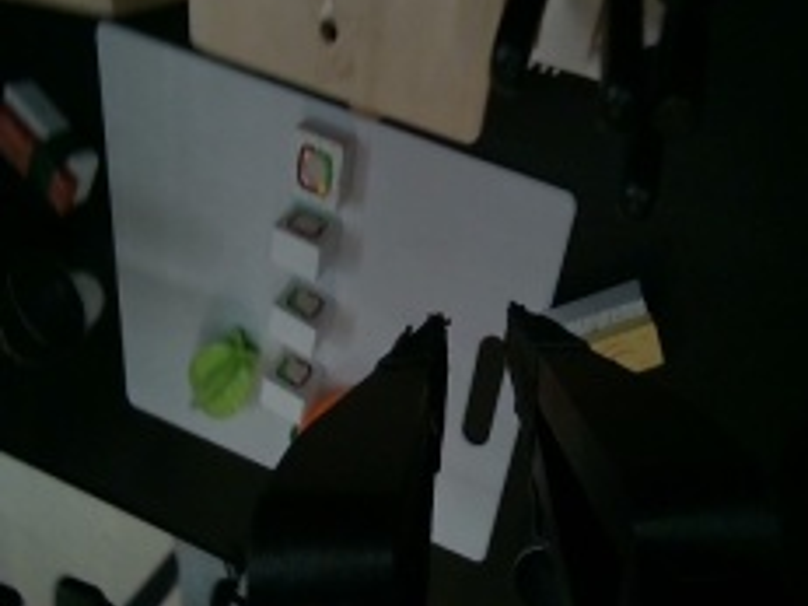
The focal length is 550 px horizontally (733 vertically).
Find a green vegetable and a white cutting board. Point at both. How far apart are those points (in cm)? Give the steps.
Green vegetable: pixel (225, 373), depth ~ 43.7 cm
White cutting board: pixel (201, 148), depth ~ 41.2 cm
Gap across the image ~ 13.0 cm
Depth gap = 43.7 - 41.2 = 2.5 cm
Total distance = sqrt(gap across the image**2 + depth gap**2) = sqrt(13.0**2 + 2.5**2) = 13.2 cm
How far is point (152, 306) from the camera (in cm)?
47.9
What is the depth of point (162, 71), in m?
0.399
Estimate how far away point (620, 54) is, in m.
0.176
